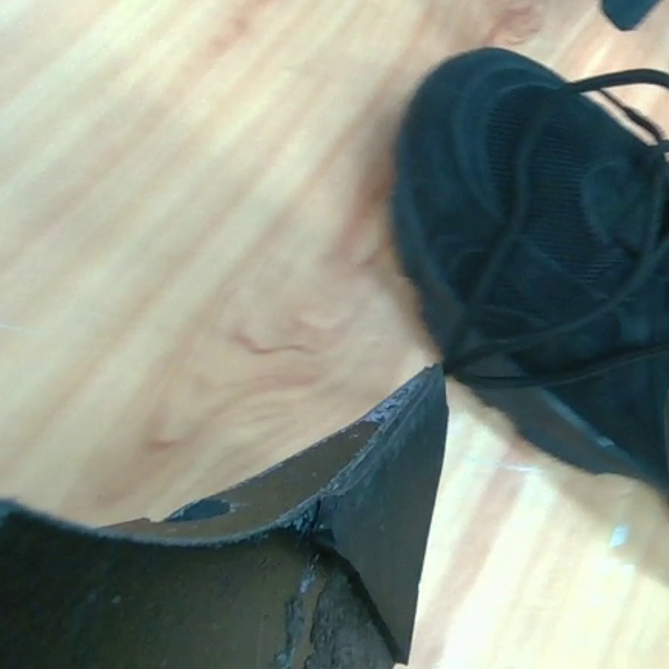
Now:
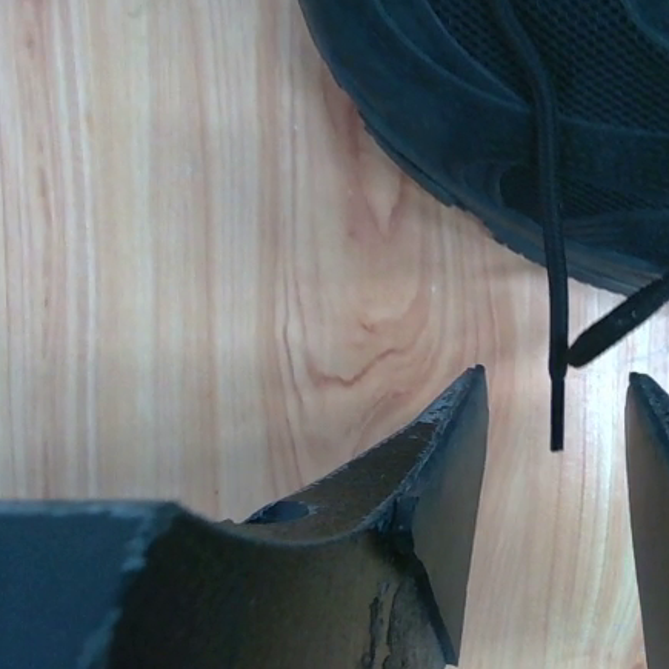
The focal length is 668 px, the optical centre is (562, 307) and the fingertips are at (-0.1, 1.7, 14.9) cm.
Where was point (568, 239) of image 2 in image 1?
[476, 324]
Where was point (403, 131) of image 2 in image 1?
[421, 199]
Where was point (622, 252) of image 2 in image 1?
[504, 351]
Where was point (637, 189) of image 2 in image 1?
[539, 302]
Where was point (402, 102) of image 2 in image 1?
[434, 180]
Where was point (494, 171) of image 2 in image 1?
[460, 250]
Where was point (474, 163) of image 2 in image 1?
[453, 237]
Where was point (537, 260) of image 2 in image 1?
[440, 339]
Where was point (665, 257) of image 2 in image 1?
[531, 363]
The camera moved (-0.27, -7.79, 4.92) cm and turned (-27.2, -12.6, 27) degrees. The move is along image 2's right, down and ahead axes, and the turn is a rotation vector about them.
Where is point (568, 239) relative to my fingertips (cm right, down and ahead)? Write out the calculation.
Match in image 1: (476, 324)
Lens distortion: small
Without the rotation = (476, 324) rotated by (27.2, 12.6, -27) degrees = (558, 4)
Shift in y = 4 - 239 = -235 px
Pixels from centre = 4 - 307 = -303 px
Depth = (focal length × move down - pixels from centre × move ahead) / shift = (668 × (-7.79) - (-303) × 4.92) / (-235) = (-5203.72 - (-1490.76)) / (-235) = -3712.96 / (-235) = 15.8 cm
Right of the camera = (x - centre x) × depth / focal length = (568 - 562) × 15.8 / 668 = 0.1 cm
Down from the camera = (y - centre y) × depth / focal length = (239 - 307) × 15.8 / 668 = -1.6 cm
From the fingertips = (right, down, depth) - fingertips = (0.1, -1.6, 15.8) - (-0.1, 1.7, 14.9) = (0.2, -3.3, 0.9) cm
Would the fingertips close on that exact spot? no
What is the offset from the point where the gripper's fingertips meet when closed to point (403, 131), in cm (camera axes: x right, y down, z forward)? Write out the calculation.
Match in image 1: (421, 199)
Lens distortion: small
Without the rotation = (421, 199) rotated by (27.2, 12.6, -27) degrees = (434, -101)
Shift in y = -101 - 131 = -232 px
Pixels from centre = -101 - 307 = -408 px
Depth = (focal length × move down - pixels from centre × move ahead) / shift = (668 × (-7.79) - (-408) × 4.92) / (-232) = (-5203.72 - (-2007.36)) / (-232) = -3196.36 / (-232) = 13.8 cm
Right of the camera = (x - centre x) × depth / focal length = (403 - 562) × 13.8 / 668 = -3.3 cm
Down from the camera = (y - centre y) × depth / focal length = (131 - 307) × 13.8 / 668 = -3.6 cm
From the fingertips = (right, down, depth) - fingertips = (-3.3, -3.6, 13.8) - (-0.1, 1.7, 14.9) = (-3.2, -5.3, -1.1) cm
Would the fingertips close on that exact spot? no
